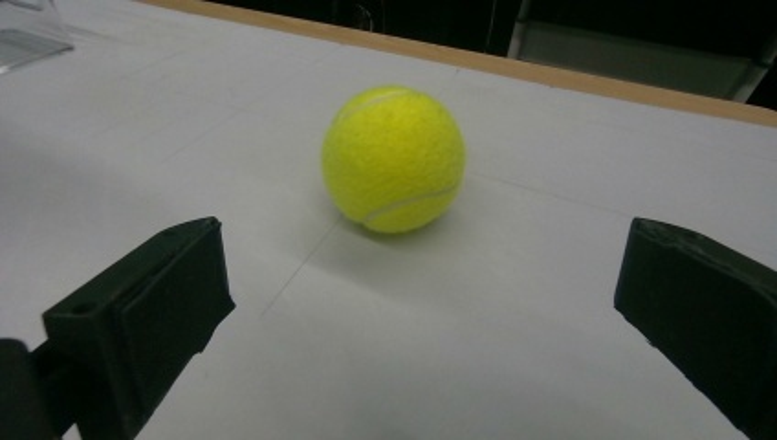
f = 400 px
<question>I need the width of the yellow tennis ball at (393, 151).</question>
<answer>6.1 centimetres</answer>
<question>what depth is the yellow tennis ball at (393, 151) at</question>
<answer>15.7 centimetres</answer>
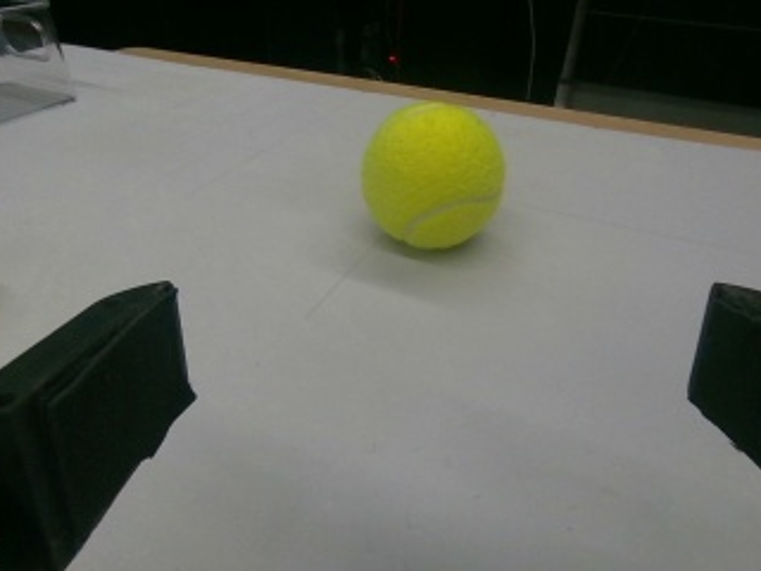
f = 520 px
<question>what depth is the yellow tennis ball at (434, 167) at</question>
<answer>21.2 centimetres</answer>
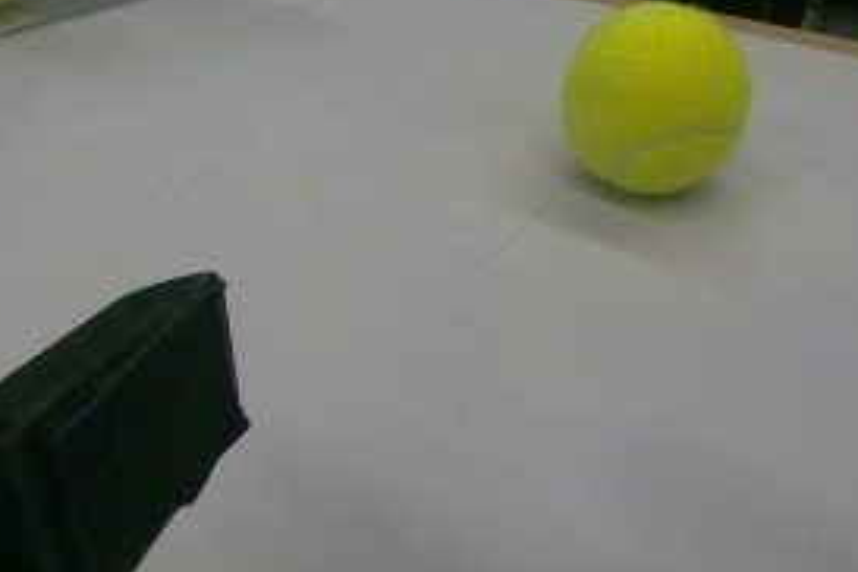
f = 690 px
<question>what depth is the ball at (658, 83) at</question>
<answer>21.5 centimetres</answer>
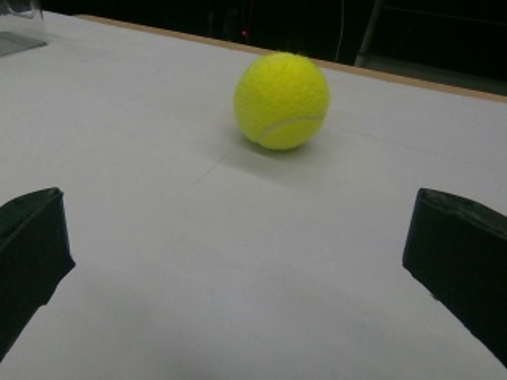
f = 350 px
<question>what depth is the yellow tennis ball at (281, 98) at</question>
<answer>21.6 centimetres</answer>
